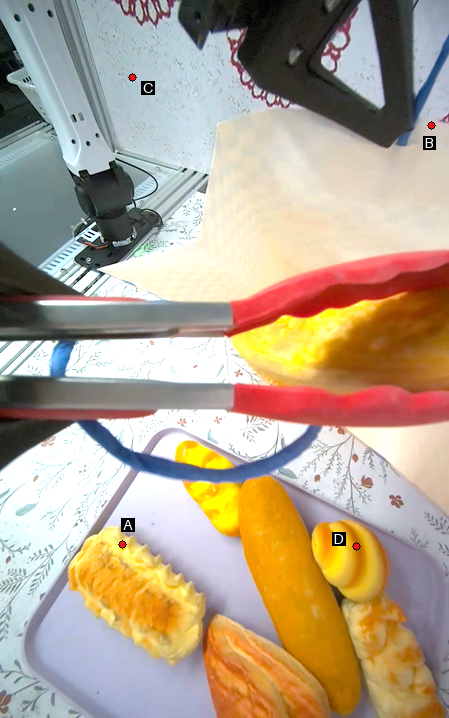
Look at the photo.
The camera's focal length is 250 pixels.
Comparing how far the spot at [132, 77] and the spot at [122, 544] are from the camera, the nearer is the spot at [122, 544].
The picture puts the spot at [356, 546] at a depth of 26.2 centimeters.
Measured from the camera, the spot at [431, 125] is 13.5 centimeters away.
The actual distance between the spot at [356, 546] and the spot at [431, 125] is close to 34.9 centimeters.
